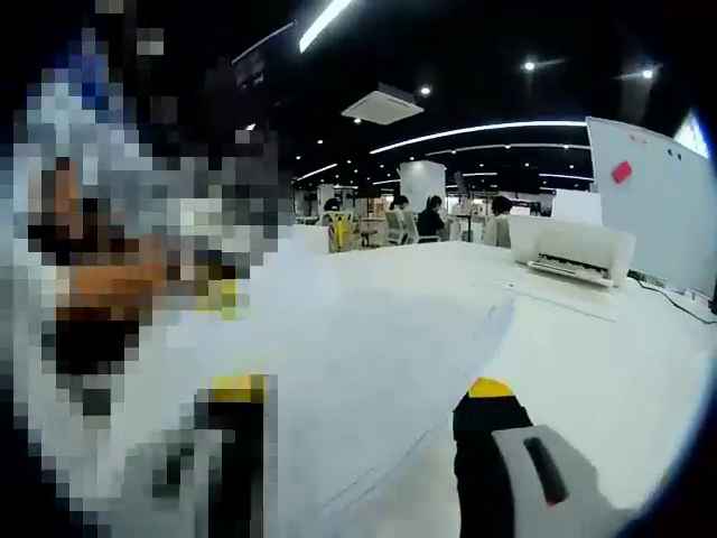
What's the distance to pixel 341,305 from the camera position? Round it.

13 in

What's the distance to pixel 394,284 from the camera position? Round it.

16 in

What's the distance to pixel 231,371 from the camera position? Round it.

7 in

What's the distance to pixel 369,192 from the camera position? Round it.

212 in

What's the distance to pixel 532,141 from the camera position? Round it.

142 in

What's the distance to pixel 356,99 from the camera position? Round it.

109 in

